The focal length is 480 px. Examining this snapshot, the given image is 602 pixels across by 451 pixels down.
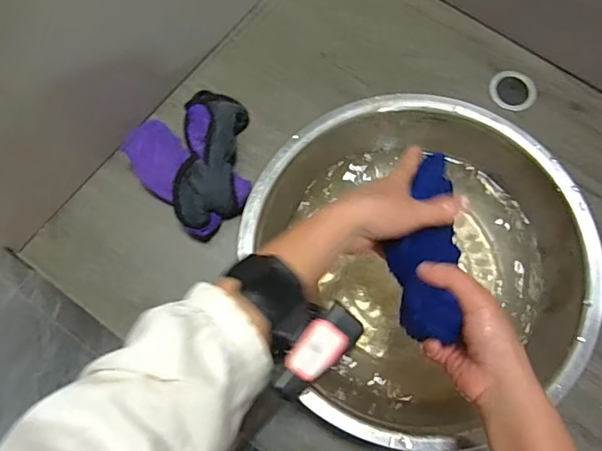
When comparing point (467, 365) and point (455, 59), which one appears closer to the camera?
point (467, 365)

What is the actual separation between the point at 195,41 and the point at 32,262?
32.0cm

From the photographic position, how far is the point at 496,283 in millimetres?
488

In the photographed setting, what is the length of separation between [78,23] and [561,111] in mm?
568

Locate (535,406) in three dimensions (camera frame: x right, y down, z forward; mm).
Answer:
(144, 112, 290)

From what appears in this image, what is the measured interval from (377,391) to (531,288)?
19.3cm

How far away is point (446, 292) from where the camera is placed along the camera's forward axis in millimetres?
331

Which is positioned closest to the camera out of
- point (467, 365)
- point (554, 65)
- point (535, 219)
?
point (467, 365)

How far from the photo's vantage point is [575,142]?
600 millimetres

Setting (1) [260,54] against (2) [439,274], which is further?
(1) [260,54]

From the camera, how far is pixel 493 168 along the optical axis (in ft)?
1.72

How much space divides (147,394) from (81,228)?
1.148 feet

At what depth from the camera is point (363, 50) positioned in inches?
24.48

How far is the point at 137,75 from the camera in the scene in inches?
22.23

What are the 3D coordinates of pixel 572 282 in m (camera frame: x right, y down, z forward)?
(0.263, 0.055, 0.456)

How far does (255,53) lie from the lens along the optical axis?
622 millimetres

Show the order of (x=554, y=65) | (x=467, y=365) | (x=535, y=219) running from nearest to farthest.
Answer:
(x=467, y=365) → (x=535, y=219) → (x=554, y=65)

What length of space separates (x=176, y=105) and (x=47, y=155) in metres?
0.16

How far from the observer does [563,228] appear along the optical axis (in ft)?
1.55

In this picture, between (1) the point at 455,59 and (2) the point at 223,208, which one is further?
(1) the point at 455,59

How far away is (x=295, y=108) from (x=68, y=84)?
25.4 centimetres

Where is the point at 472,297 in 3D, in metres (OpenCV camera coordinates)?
(0.117, 0.049, 0.323)

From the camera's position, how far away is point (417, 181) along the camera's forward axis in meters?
0.40
